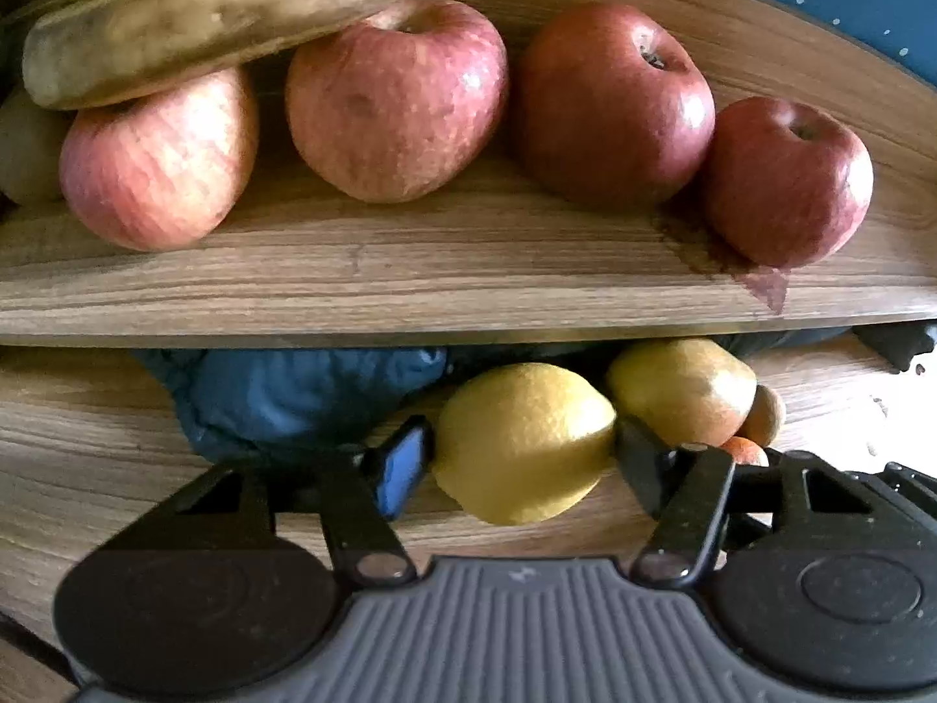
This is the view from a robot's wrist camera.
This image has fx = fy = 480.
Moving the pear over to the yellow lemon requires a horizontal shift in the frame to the left.
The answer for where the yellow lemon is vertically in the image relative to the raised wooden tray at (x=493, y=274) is down.
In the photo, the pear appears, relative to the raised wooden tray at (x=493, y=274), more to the right.
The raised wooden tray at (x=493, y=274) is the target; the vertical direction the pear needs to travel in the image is up.
